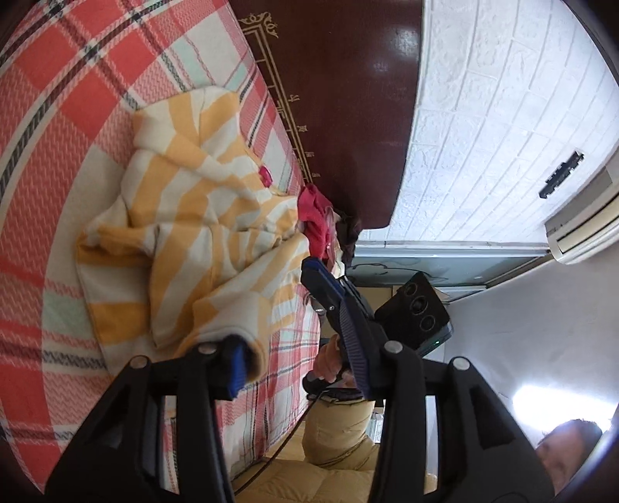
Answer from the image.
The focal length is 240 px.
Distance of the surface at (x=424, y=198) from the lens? 63.2 cm
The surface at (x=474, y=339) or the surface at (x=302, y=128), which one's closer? The surface at (x=302, y=128)
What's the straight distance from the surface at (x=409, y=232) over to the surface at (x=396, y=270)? 50.7 cm
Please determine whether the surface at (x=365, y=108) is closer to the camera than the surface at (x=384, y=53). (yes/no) No
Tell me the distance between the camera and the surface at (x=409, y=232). 86.8 cm
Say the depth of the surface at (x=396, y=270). 131.6 cm
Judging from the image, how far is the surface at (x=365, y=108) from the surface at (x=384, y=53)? 11.7 cm
